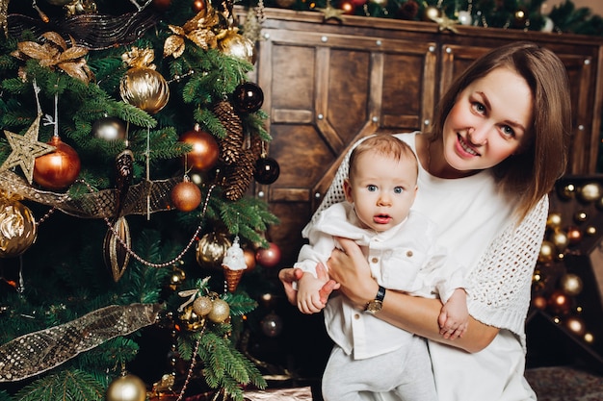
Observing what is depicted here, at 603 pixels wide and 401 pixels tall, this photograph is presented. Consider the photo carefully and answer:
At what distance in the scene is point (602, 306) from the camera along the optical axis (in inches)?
100

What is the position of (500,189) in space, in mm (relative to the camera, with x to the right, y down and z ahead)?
(673, -36, 1710)

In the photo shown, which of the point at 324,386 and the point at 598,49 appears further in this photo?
the point at 598,49

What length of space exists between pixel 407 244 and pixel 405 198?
0.13 m

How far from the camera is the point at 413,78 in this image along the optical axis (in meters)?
2.72

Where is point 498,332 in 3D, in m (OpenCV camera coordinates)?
(0.65, 0.43, 1.67)

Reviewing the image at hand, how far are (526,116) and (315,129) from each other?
1.29 metres

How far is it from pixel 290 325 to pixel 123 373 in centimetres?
108

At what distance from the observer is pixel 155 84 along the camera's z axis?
1.44 meters

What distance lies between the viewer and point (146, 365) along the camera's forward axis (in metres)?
2.04

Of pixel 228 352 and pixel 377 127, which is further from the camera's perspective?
pixel 377 127

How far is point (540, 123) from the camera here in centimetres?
148

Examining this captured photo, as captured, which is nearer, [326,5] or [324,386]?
[324,386]

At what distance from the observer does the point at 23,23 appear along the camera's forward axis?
1.40m

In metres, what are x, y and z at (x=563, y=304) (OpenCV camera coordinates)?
(1.34, 0.53, 2.59)

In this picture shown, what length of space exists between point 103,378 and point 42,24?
1040 millimetres

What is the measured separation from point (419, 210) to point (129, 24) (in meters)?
1.09

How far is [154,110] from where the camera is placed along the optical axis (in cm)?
149

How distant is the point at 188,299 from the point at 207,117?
61 centimetres

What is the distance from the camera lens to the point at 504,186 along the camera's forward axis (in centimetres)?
170

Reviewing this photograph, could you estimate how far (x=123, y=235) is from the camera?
1500 millimetres
